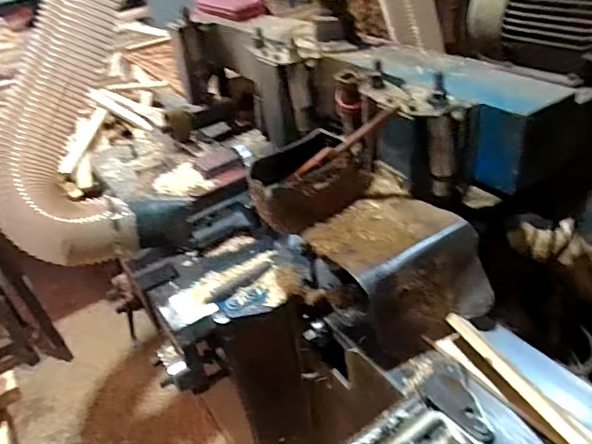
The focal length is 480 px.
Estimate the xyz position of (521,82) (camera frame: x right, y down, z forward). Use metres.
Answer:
(0.375, -0.232, 0.800)

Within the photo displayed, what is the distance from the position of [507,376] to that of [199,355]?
0.56 metres

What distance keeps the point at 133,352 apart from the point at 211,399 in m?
0.36

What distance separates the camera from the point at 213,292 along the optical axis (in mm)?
947

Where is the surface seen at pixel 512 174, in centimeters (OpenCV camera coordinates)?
(34.5, -7.6, 76.7)

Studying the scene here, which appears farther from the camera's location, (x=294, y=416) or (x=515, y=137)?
(x=294, y=416)

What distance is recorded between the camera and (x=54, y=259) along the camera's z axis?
3.045 ft

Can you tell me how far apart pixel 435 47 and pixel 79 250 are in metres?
1.04

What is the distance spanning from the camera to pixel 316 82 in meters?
1.07

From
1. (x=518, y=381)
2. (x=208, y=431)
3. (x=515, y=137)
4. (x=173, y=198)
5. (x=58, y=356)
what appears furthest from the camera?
(x=58, y=356)

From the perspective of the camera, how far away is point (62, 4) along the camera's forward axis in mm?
862

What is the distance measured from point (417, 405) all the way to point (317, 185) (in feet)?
1.14

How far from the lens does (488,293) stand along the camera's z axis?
2.465 ft

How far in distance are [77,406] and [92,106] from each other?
3.672ft

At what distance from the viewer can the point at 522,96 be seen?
76.4 cm

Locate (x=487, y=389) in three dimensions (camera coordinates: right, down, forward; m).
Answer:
(0.282, 0.247, 0.710)

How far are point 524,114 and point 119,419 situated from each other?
5.050 ft

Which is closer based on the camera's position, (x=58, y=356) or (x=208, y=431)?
(x=208, y=431)

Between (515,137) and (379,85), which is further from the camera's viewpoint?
(379,85)

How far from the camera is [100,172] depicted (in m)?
1.40

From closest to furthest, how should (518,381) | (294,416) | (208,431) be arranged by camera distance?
(518,381) → (294,416) → (208,431)

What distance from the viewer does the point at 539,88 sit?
0.77 m

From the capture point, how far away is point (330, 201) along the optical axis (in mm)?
781
